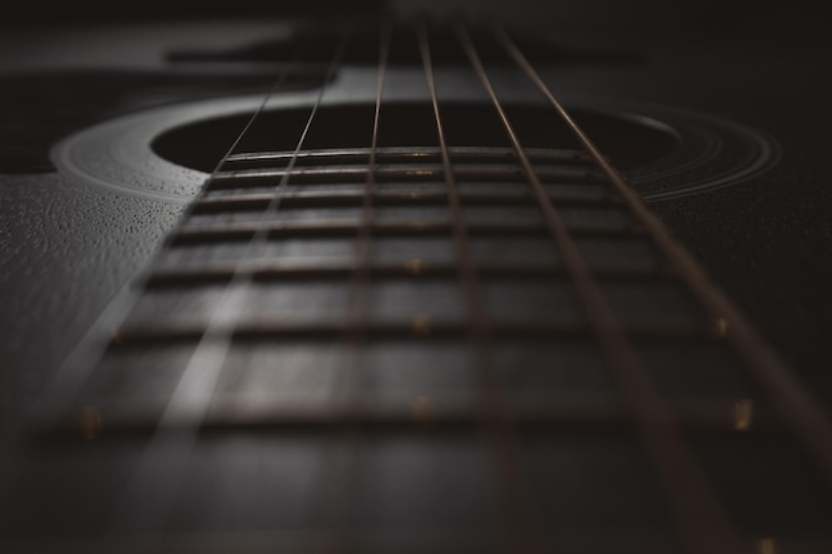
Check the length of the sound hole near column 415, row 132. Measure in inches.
4.4 inches
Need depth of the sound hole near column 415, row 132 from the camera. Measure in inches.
11.6 inches
